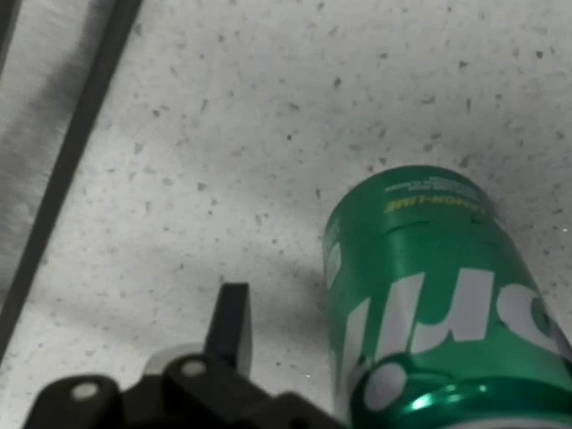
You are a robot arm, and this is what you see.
How far from the camera would you say pixel (x=528, y=43) is? Tell me briefly.
Answer:
6.8 inches or so.
Determine whether pixel (x=174, y=416) is positioned farther from the camera than pixel (x=378, y=5). True or false?
Answer:
False.
Pixel (x=441, y=307) vs pixel (x=554, y=196), which is nearer the lens? Answer in a sentence.
Answer:
It's pixel (x=441, y=307).
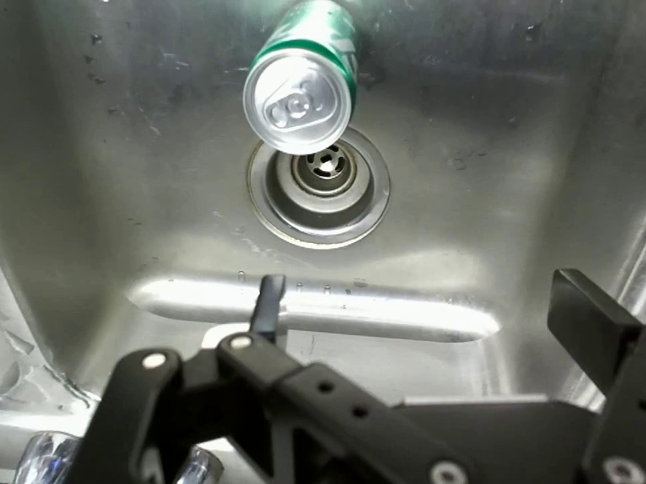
How far from the camera would you say pixel (x=115, y=271) is? Tell me briefly.
Answer:
16.8 inches or so.
Determine whether pixel (x=23, y=444) is positioned farther from the camera than pixel (x=601, y=145). True or false?
Answer:
True.
Pixel (x=399, y=382) vs pixel (x=372, y=98), which is nearer the lens? Answer in a sentence.
Answer:
It's pixel (x=372, y=98).
